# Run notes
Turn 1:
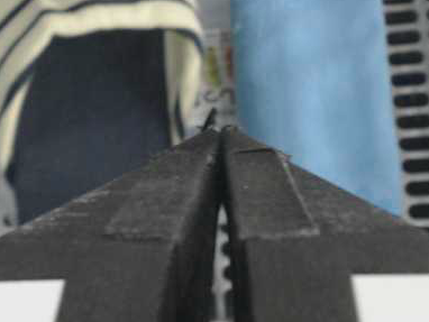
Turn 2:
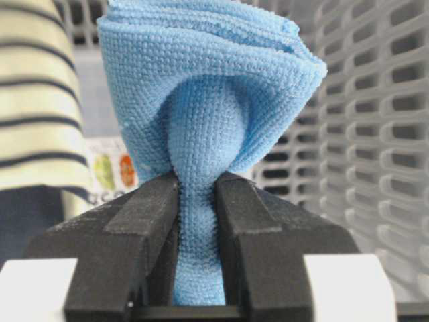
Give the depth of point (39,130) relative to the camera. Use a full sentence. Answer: Point (39,130) has a depth from the camera of 21.9 centimetres.
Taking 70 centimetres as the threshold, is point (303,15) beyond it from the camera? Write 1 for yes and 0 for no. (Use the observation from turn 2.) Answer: 0
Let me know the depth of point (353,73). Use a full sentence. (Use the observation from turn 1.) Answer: Seen from the camera, point (353,73) lies at a depth of 34.5 centimetres.
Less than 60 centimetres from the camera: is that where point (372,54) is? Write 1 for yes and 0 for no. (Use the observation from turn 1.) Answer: 1
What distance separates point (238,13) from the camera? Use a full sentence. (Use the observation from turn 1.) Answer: Point (238,13) lies at roughly 36.1 centimetres from the camera.
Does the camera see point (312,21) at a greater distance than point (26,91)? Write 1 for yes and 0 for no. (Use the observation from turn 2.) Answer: 1
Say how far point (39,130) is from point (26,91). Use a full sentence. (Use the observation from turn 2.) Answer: The vector from point (39,130) to point (26,91) has a length of 2.1 centimetres.
